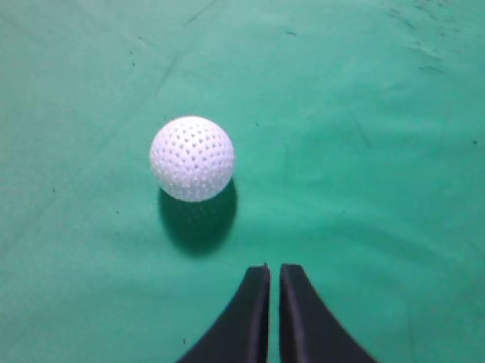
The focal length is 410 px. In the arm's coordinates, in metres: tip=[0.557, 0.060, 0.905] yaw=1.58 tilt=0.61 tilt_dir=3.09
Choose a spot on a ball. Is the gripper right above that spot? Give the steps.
Ball: at (192, 152)
Spot straight below the gripper: (268, 295)
Gap right in the picture ≈ -0.034 m
Gap up in the picture ≈ 0.061 m
Picture right, in the arm's axes = (cos(yaw), sin(yaw)) = (cos(1.58), sin(1.58)) = (-0.009, 1.000)
Picture up, in the arm's axes = (-sin(yaw), cos(yaw)) = (-1.000, -0.009)
Move = gap right · picture right + gap up · picture up = -0.034 · (-0.009, 1.000) + 0.061 · (-1.000, -0.009) = (-0.061, -0.035) m
Target = tip + move = (0.557, 0.060) + (-0.061, -0.035) = (0.496, 0.025) m
Length of the move = √((-0.061)² + (-0.035)²) = 0.070 m
Lined up (within 0.02 m)? 0.070 ≥ 0.02, so no
